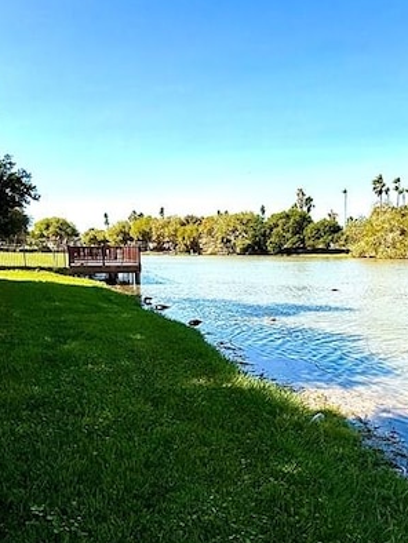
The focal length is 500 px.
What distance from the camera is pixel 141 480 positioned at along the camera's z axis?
4072 millimetres

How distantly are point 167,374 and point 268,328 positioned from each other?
9718 millimetres

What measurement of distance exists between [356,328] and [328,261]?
59.8 m

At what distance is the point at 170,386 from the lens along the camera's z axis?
730 centimetres

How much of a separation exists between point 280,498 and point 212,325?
1415 centimetres

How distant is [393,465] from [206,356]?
5.03 metres

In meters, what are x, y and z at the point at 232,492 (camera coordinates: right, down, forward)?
(0.25, 1.88, 4.00)

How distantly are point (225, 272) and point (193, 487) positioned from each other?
47831mm

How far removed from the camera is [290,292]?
2971 centimetres

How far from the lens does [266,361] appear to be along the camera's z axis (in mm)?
12188

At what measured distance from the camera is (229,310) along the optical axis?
2237cm

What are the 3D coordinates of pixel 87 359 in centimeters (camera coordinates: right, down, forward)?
(-194, 157, 863)

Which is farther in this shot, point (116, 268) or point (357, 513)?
point (116, 268)

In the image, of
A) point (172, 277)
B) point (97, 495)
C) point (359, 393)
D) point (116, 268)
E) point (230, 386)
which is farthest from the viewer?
point (172, 277)

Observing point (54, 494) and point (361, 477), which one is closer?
point (54, 494)

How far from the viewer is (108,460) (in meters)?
4.43

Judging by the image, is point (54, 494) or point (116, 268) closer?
point (54, 494)

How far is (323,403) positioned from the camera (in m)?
8.37

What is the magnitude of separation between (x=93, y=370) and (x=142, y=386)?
1103mm

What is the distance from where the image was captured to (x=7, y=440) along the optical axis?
478 cm

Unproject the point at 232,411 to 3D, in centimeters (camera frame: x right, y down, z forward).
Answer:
(39, 187, 634)

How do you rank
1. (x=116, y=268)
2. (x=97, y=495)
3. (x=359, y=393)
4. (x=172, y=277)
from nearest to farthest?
1. (x=97, y=495)
2. (x=359, y=393)
3. (x=116, y=268)
4. (x=172, y=277)

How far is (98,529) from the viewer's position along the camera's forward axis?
3.30 metres
